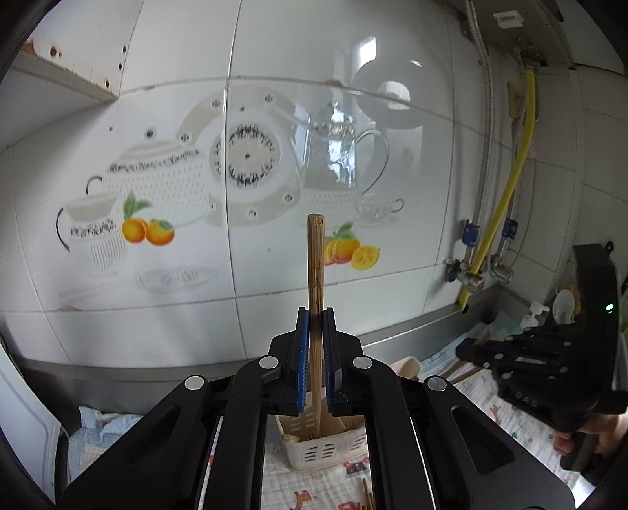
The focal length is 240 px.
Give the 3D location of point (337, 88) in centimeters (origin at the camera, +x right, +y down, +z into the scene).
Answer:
(2.4, -18.8, 22.9)

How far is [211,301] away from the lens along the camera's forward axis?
270 mm

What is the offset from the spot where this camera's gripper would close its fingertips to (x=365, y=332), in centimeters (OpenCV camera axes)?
(8.3, 9.9, 25.7)

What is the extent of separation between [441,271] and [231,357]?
1.266ft

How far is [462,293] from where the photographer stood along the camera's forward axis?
459mm

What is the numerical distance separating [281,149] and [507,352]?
0.29m

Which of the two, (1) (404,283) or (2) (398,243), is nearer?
(2) (398,243)

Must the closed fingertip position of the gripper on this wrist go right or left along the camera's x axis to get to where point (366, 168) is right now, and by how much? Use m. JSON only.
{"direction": "right", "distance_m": 0.061}

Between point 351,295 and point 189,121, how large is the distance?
305 mm

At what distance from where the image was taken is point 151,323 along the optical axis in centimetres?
24.8

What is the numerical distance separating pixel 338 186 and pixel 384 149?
0.259 ft

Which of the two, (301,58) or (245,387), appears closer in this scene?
(245,387)

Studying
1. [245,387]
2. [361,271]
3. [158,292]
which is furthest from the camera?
[361,271]

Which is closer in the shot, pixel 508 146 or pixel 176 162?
pixel 176 162

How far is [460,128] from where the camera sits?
1.009 feet

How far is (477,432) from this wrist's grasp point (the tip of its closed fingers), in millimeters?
101

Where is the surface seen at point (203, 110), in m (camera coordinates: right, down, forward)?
(-0.113, -0.143, 0.191)

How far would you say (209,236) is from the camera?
9.55 inches

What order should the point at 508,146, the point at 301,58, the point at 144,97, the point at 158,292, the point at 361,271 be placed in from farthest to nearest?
the point at 508,146 > the point at 361,271 > the point at 158,292 > the point at 301,58 > the point at 144,97

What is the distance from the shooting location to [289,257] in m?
0.29

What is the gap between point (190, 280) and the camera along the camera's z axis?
25.1 centimetres

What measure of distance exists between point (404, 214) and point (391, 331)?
20.3 centimetres

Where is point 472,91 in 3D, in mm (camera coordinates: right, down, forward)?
(277, -288, 290)

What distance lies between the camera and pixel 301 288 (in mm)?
309

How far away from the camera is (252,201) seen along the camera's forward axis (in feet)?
0.81

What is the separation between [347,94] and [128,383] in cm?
48.9

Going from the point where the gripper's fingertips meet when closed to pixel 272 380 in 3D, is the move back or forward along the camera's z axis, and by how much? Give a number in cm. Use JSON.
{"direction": "back", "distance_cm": 6.0}
